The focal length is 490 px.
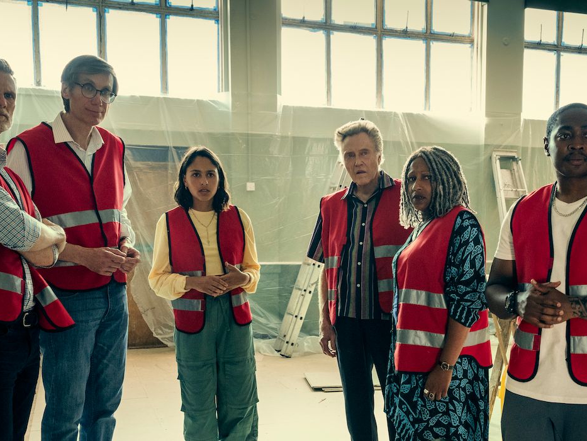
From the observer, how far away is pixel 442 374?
4.43ft

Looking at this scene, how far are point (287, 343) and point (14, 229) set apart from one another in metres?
3.61

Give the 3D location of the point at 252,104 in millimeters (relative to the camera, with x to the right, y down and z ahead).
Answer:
(-401, -1132, 4731)

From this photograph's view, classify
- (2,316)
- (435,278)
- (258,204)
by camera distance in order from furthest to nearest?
(258,204) > (435,278) > (2,316)

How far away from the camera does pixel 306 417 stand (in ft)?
9.76

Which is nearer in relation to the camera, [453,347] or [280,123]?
[453,347]

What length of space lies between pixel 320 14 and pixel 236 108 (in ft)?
5.03

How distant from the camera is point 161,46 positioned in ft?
16.0

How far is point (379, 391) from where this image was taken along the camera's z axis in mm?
3421

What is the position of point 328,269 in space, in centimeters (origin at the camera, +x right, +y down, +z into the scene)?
(14, 19, 191)

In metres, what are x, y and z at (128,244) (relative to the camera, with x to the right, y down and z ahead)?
(-0.56, 0.08, 1.64)

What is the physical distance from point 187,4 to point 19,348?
4516 mm

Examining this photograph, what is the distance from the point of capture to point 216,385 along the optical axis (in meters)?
1.87

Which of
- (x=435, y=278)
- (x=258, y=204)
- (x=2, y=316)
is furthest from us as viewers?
(x=258, y=204)

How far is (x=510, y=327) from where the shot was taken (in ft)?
9.68

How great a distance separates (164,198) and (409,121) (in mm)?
2706

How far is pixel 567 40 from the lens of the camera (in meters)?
6.15

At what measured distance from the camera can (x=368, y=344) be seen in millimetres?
1780

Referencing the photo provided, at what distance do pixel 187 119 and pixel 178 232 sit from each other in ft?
9.79

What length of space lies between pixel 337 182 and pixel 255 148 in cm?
87

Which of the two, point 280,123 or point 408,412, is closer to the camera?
point 408,412

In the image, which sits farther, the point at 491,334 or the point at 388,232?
the point at 491,334

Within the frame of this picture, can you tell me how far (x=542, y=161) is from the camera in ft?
18.4
